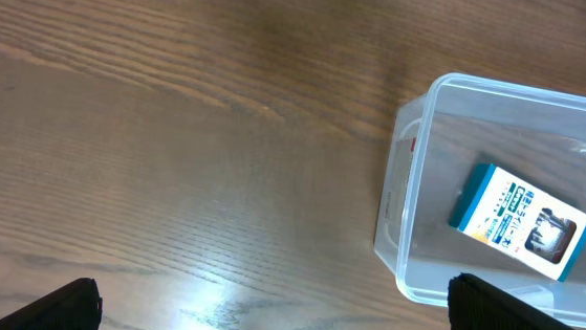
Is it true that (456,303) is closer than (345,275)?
Yes

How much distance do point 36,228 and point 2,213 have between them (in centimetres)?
3.6

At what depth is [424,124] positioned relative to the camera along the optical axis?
0.27 metres

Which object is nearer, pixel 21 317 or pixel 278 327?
pixel 21 317

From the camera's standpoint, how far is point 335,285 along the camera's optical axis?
0.36 metres

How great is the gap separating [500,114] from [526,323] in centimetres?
34.4

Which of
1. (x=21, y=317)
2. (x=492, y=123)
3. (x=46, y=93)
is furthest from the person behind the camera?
(x=492, y=123)

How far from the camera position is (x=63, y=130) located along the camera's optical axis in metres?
0.34

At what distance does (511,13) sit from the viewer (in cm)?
38.0

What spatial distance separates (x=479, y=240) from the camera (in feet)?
1.16

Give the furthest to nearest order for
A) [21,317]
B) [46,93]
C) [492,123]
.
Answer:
[492,123], [46,93], [21,317]

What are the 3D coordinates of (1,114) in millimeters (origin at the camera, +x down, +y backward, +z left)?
(-50, -330, 290)

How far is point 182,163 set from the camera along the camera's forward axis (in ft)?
1.14

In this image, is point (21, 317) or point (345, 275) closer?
point (21, 317)

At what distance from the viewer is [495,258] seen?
1.247 ft

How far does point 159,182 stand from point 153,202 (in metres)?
0.02

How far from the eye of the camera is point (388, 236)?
0.33 meters

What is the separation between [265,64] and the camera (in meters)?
0.35

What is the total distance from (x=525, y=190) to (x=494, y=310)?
342mm

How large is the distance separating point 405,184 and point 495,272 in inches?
7.21

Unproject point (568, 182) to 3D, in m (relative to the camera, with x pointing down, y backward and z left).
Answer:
(0.020, -0.388, -0.312)

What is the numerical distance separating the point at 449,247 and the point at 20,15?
505 mm

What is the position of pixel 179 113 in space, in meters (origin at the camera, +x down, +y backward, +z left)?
(-0.053, -0.347, 0.116)
